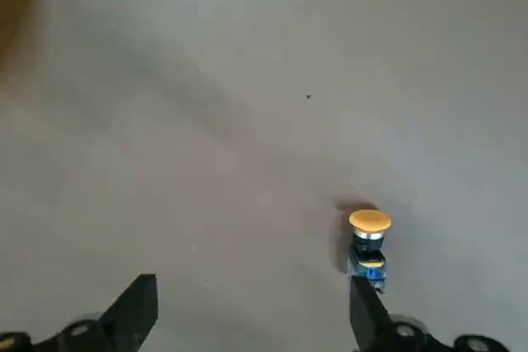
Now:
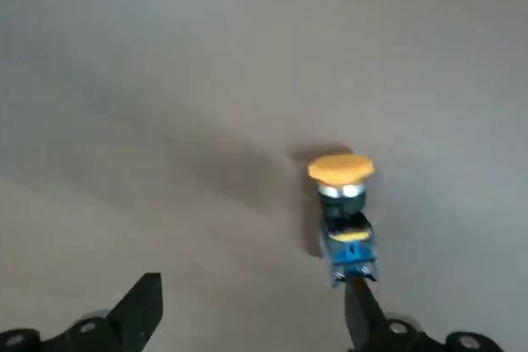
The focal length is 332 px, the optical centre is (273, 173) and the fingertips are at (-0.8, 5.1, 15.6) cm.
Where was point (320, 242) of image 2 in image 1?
[348, 264]
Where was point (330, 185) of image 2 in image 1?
[362, 231]
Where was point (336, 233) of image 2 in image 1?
[363, 261]
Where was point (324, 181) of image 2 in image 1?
[358, 228]
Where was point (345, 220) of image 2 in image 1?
[368, 253]
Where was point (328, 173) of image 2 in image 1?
[362, 224]
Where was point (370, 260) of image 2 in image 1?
[381, 279]
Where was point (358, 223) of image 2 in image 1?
[377, 257]
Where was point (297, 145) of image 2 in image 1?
[342, 200]
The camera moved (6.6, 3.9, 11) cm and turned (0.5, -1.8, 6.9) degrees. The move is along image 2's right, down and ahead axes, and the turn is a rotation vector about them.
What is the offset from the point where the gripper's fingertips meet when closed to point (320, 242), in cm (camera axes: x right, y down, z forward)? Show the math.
In image 1: (348, 264)
Lens distortion: small
With the camera's turn undone = (348, 264) rotated by (-0.5, 1.8, -6.9) degrees = (370, 257)
Shift in x = 370 - 320 = 50 px
Pixels from centre = 370 - 273 = 97 px
Depth = (focal length * move right - pixels from centre * move ahead) / shift = (332 * 6.6 - 97 * 11) / 50 = (2191.2 - 1067) / 50 = 1124.2 / 50 = 22.5 cm
Right of the camera = (x - centre x) * depth / focal length = (320 - 273) * 22.5 / 332 = 3.2 cm
Down from the camera = (y - centre y) * depth / focal length = (242 - 173) * 22.5 / 332 = 4.7 cm
Offset = (right, down, depth) - fingertips = (3.2, 4.7, 22.5) - (-0.8, 5.1, 15.6) = (4.0, -0.4, 6.9) cm
Is that point where the fingertips would close? no
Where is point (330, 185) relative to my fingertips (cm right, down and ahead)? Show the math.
In image 1: (362, 231)
Lens distortion: small
With the camera's turn undone = (362, 231) rotated by (-0.5, 1.8, -6.9) degrees = (380, 223)
Shift in x = 380 - 330 = 50 px
Pixels from centre = 380 - 273 = 107 px
Depth = (focal length * move right - pixels from centre * move ahead) / shift = (332 * 6.6 - 107 * 11) / 50 = (2191.2 - 1177) / 50 = 1014.2 / 50 = 20.3 cm
Right of the camera = (x - centre x) * depth / focal length = (330 - 273) * 20.3 / 332 = 3.5 cm
Down from the camera = (y - centre y) * depth / focal length = (185 - 173) * 20.3 / 332 = 0.7 cm
Offset = (right, down, depth) - fingertips = (3.5, 0.7, 20.3) - (-0.8, 5.1, 15.6) = (4.3, -4.4, 4.7) cm
Is that point where the fingertips would close? no
